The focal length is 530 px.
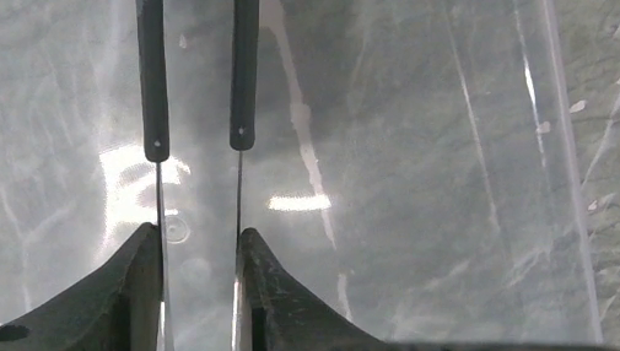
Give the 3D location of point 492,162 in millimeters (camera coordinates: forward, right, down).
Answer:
(176, 56, -4)

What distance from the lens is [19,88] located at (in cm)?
15.4

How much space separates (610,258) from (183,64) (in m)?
0.16

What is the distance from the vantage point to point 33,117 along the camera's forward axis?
15.9 cm

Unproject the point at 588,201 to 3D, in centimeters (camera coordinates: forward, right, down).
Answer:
(18.5, 8.8, 0.8)

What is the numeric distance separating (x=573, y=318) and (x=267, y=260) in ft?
0.48

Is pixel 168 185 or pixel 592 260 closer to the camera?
pixel 168 185

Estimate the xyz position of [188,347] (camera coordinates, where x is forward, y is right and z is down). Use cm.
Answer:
(21.2, -5.0, 7.1)

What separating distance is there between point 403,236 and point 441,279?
0.079 feet

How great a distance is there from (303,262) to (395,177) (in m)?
0.04

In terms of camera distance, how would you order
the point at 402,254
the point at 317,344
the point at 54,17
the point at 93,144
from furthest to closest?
the point at 402,254 → the point at 93,144 → the point at 54,17 → the point at 317,344

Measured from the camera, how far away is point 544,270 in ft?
0.65

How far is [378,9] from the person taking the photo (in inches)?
5.93

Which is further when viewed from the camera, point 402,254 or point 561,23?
point 402,254

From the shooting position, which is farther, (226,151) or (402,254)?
(402,254)

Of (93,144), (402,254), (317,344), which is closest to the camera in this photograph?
(317,344)

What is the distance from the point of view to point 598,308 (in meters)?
0.21

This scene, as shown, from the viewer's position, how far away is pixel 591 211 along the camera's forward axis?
0.614ft

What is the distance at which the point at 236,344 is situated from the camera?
0.692 ft

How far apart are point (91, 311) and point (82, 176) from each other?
0.10 meters

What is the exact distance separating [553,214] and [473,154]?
0.120 feet

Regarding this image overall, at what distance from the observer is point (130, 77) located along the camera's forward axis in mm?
155

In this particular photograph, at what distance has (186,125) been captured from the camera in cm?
16.4
